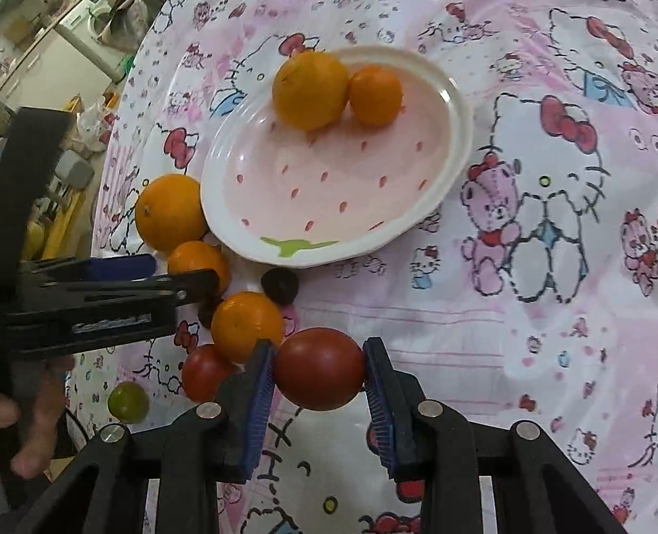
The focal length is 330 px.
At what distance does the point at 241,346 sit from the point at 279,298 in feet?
0.125

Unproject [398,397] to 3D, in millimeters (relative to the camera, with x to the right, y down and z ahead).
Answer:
(19, 35, 82)

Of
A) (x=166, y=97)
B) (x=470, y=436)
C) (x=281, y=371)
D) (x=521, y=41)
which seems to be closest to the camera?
(x=470, y=436)

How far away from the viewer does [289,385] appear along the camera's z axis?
107 mm

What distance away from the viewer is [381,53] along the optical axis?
221 mm

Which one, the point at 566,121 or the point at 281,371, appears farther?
the point at 566,121

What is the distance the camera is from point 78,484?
0.142 feet

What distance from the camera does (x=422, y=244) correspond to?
0.177m

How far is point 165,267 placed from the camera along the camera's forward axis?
0.242 m

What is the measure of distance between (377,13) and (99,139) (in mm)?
1885

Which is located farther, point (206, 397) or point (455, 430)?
point (206, 397)

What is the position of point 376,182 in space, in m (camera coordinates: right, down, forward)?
(0.031, -0.056, 0.212)

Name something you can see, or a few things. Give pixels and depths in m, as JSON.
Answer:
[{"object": "pink Hello Kitty cloth", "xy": [573, 283], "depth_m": 0.142}, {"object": "small mandarin", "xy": [196, 262], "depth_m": 0.199}, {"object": "red tomato", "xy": [319, 369], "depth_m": 0.104}, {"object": "green grape", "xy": [128, 401], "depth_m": 0.187}, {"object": "big orange", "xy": [169, 211], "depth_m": 0.215}]

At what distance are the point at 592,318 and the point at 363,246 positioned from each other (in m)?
0.133

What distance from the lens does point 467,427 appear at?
0.220 feet

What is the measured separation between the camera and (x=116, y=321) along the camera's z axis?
113mm

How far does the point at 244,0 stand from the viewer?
1.112 ft

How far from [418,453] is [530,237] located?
14.1 cm
